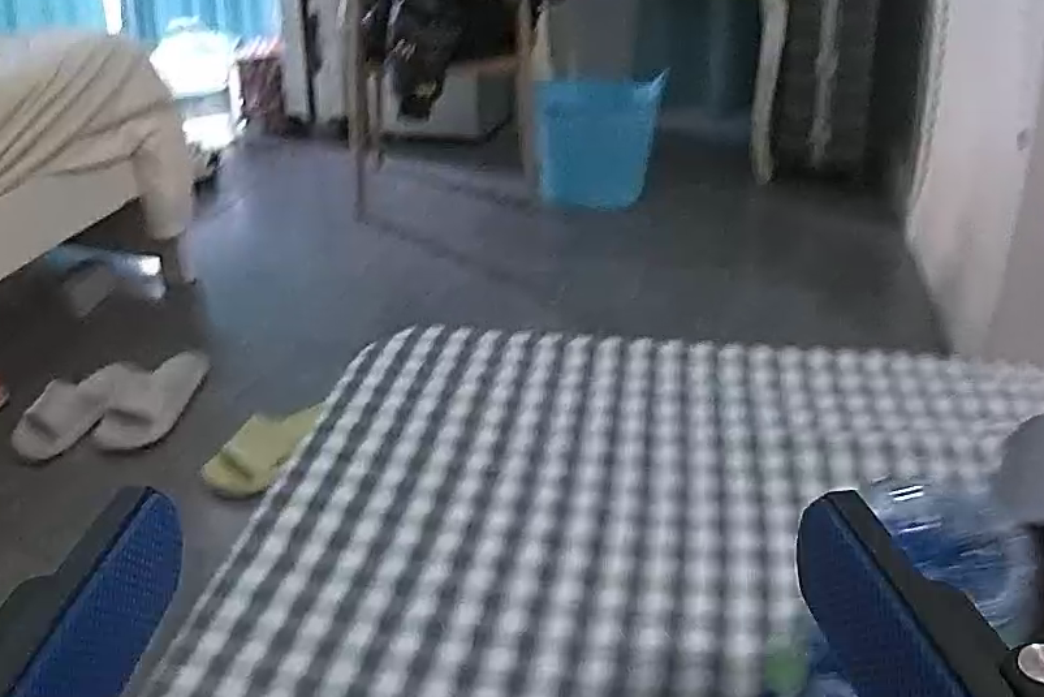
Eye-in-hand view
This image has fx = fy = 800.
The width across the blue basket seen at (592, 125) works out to 30.3 centimetres.
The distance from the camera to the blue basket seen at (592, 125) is 203.9 centimetres.
